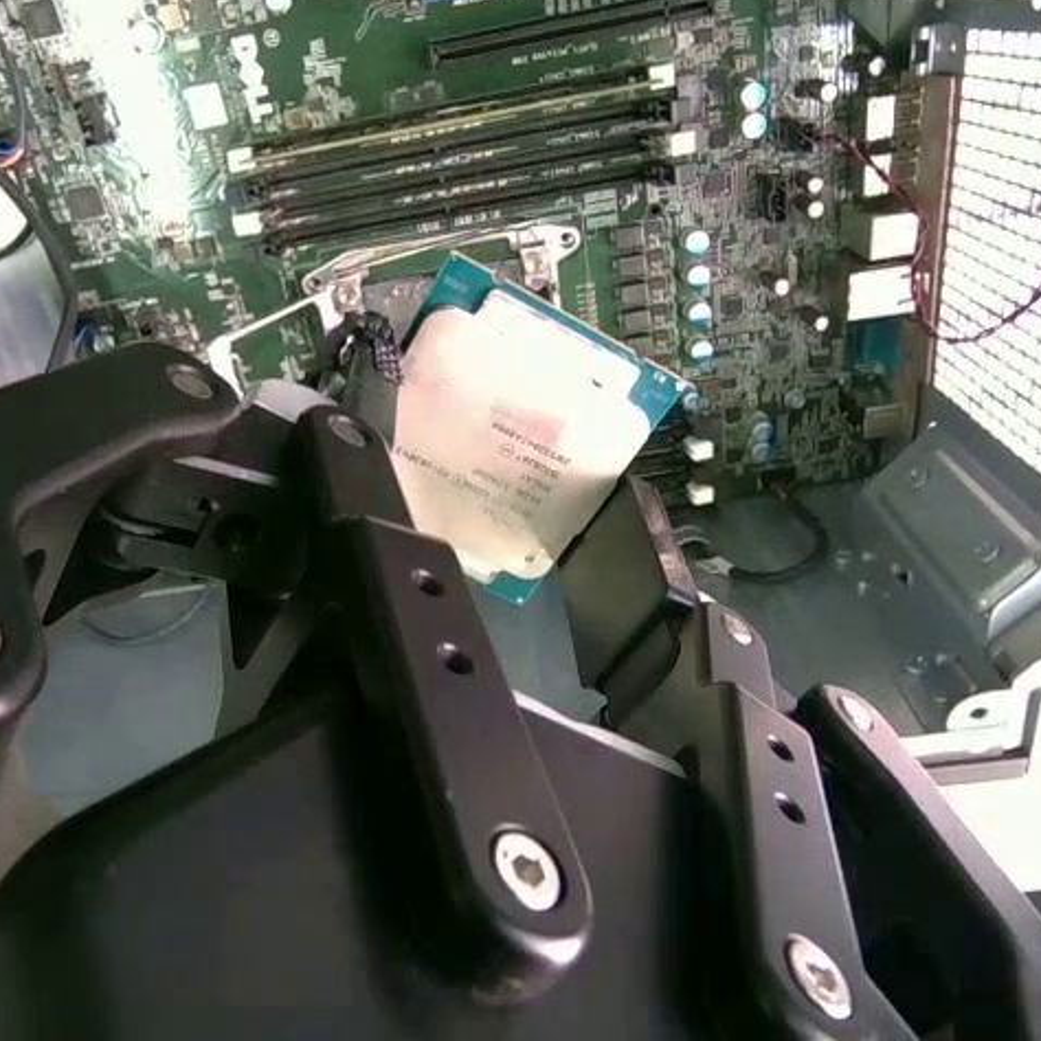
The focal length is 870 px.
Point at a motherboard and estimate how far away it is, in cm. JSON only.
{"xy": [258, 163], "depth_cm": 29.6}
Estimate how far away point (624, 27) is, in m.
0.281
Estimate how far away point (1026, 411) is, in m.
0.246
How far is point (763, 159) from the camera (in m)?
0.300
